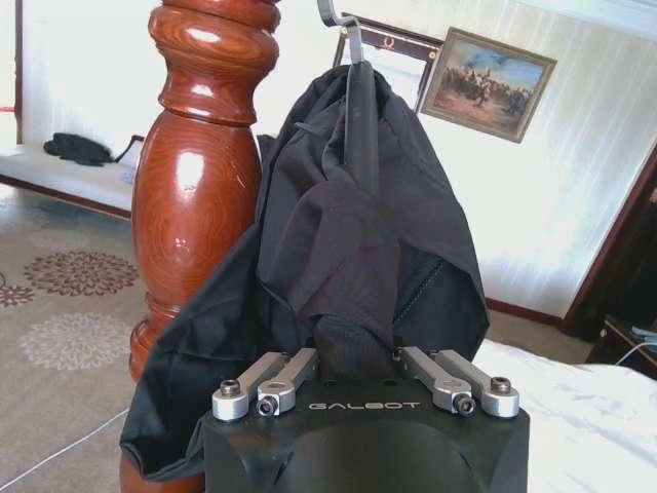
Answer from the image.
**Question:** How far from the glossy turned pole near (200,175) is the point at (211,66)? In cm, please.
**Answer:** 6.2 centimeters

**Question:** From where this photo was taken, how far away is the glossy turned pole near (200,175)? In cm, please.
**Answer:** 24.4 centimeters

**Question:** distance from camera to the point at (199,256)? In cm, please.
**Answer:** 25.9 centimeters

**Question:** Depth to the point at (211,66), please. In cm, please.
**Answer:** 22.7 centimeters

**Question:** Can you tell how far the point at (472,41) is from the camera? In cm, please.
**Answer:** 294.7 centimeters

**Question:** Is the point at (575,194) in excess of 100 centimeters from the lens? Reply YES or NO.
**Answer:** YES

